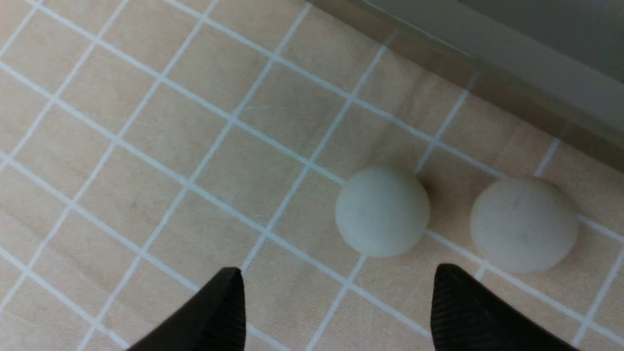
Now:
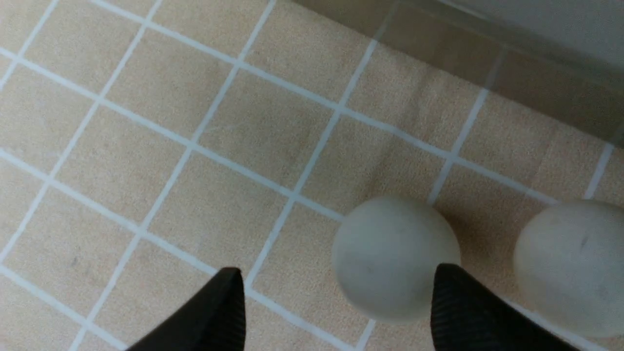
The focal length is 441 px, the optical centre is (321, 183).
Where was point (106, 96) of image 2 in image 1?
[167, 76]
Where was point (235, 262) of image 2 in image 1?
[260, 211]
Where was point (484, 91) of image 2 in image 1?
[466, 92]
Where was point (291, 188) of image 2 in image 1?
[308, 157]
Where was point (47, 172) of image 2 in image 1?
[115, 133]
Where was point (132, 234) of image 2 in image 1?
[182, 185]
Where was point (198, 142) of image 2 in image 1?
[238, 117]
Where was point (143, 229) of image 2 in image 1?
[190, 182]
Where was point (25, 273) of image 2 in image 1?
[95, 209]
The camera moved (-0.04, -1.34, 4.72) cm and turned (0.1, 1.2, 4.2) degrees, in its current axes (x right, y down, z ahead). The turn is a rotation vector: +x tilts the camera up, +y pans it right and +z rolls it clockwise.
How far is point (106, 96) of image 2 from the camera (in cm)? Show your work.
In image 1: (167, 76)
Lens distortion: small
With the camera's turn undone = (167, 76) rotated by (-0.1, -1.2, -4.2) degrees = (149, 88)
Parallax in x = 149 − 106 = 43 px
Pixels from centre = 149 − 321 = -172 px
Depth = (focal length × move right − pixels from centre × move ahead) / parallax = (441 × (-0.04) − (-172) × 4.72) / 43 = (-17.64 − (-811.84)) / 43 = 794.2 / 43 = 18.5 cm
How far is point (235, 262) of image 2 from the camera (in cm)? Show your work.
In image 1: (260, 211)
Lens distortion: small
With the camera's turn undone = (260, 211) rotated by (-0.1, -1.2, -4.2) degrees = (253, 217)
Parallax in y = 217 − 262 = -45 px
Pixels from centre = 217 − 183 = 34 px
Depth = (focal length × move down − pixels from centre × move ahead) / parallax = (441 × (-1.34) − 34 × 4.72) / (-45) = (-590.94 − 160.48) / (-45) = -751.42 / (-45) = 16.7 cm
